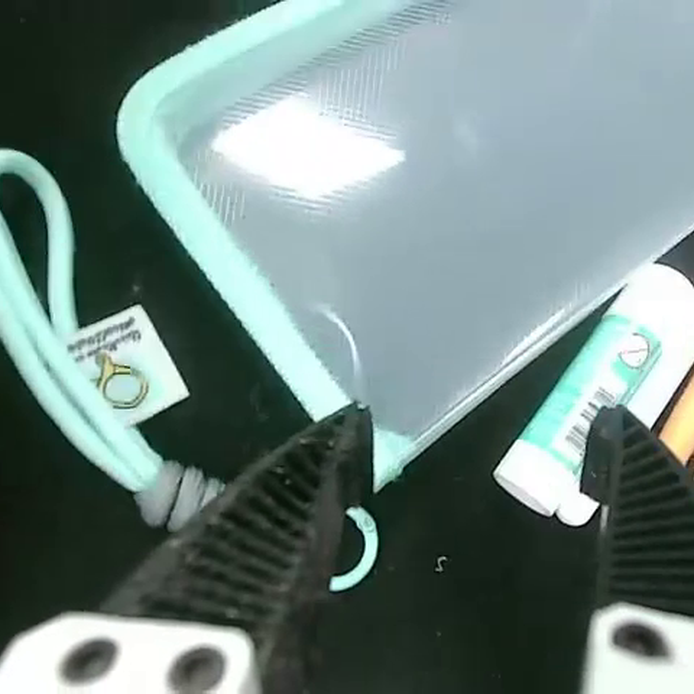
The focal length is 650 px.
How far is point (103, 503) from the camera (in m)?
0.180
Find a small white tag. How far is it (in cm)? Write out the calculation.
Location: (120, 353)
Opposite edges: (101, 321), (153, 414)
Apparent size = √((153 - 101)² + (414 - 321)²) = 107 px
Actual size ≈ 3.1 cm
Distance = focal length · actual size / apparent size = 650 · 3.1 / 107 = 18.8 cm
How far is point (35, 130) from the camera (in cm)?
19.4
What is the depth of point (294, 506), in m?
0.103
